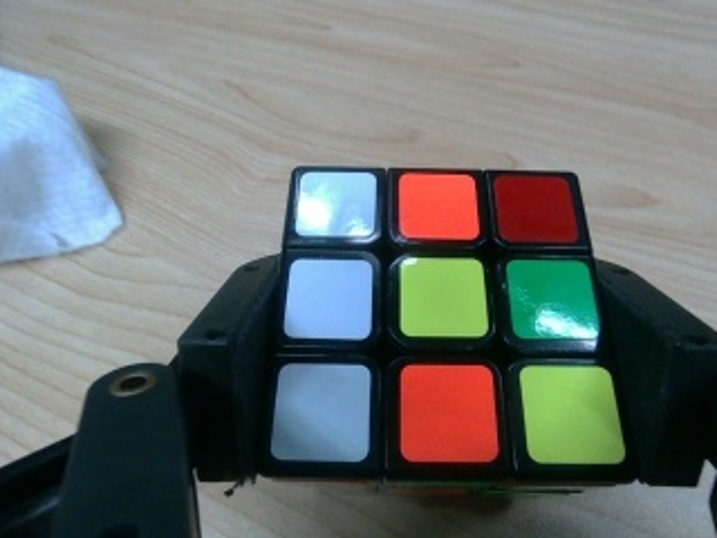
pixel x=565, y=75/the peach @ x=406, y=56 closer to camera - no peach in this image
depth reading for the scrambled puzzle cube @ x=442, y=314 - 8.6 cm
